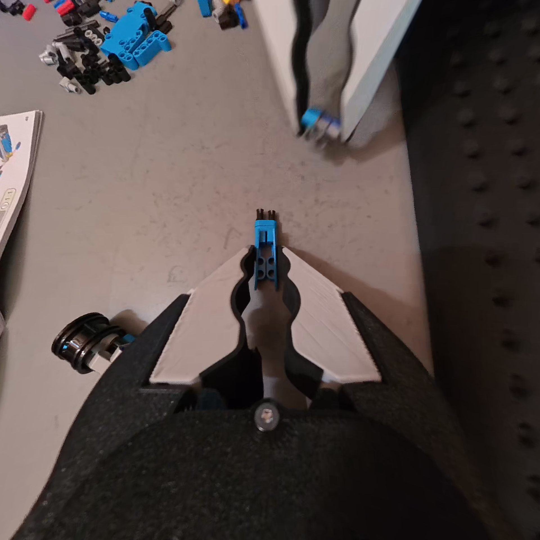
Query: depth from camera for the black wheel assembly at [84, 342]
Give it in cm. Reply in plain English.
Result: Its depth is about 12.8 cm.
Query: In terms of depth, which comes first from the camera: the instruction booklet at [14, 175] or the dark dimpled mat at [482, 204]? Reply in plain English.
Result: The dark dimpled mat is in front.
Query: Which one is more in the foreground, the spot at [379, 243] or the grey table at [175, 175]? Reply in plain English.
Result: Looks like the spot at [379, 243].
Query: quick q: the spot at [205, 158] under 10 cm from the cam? (yes/no)
Result: No.
Query: At what distance from the camera does the spot at [81, 163] appear? Give it in cm. Reply in plain English.
Result: That's 18.7 cm.
Query: what is distance of the spot at [366, 33] to the camera
Give it in cm. Reply in plain English.
Result: I'd say 9.4 cm.
Query: closer to camera: the spot at [196, 460] or the spot at [235, 187]? Reply in plain English.
Result: The spot at [196, 460] is nearer.
Query: What's the camera's distance to the spot at [512, 302]? Give it in cm. Reply in plain English.
Result: 11.8 cm.
